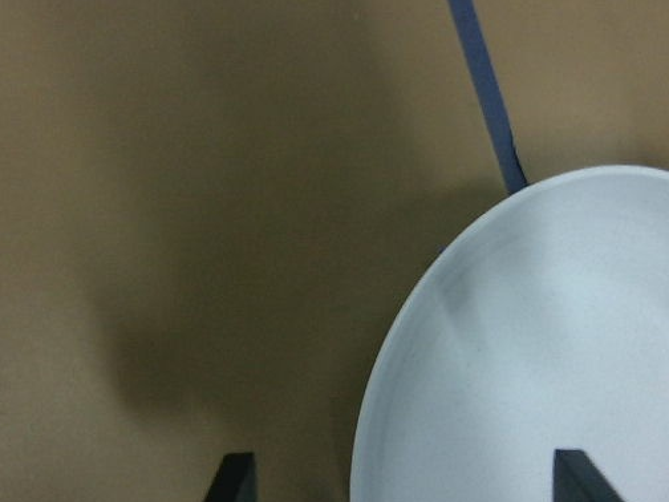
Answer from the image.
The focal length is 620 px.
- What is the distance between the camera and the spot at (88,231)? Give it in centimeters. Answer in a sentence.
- The spot at (88,231) sits about 19.1 centimeters away.
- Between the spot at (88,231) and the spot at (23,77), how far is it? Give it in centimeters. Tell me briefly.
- About 4.9 centimeters, straight-line.
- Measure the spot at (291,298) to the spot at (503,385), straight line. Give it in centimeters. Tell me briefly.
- Around 8.9 centimeters, point to point.
